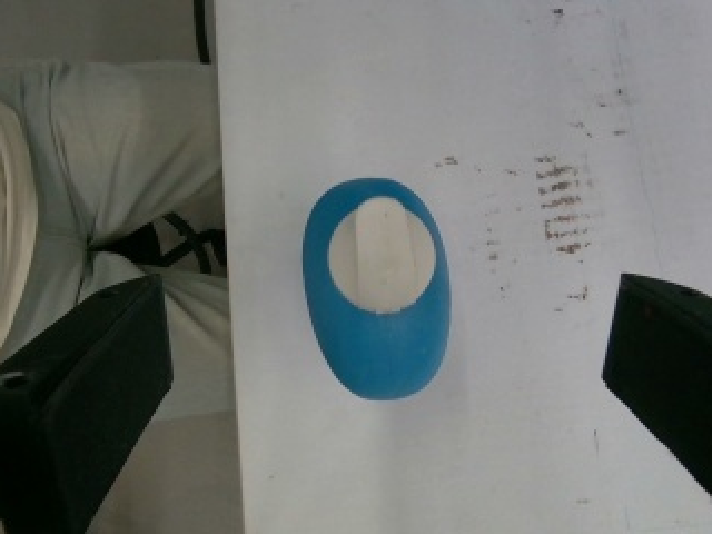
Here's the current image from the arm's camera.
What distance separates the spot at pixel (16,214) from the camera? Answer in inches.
around 16.0 in
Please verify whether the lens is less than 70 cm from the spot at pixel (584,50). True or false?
true
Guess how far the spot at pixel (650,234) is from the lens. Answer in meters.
around 0.347 m
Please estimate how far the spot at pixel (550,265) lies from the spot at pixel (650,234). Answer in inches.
around 3.0 in
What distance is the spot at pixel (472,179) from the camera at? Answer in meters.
around 0.348 m
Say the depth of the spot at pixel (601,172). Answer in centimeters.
around 35.1 cm
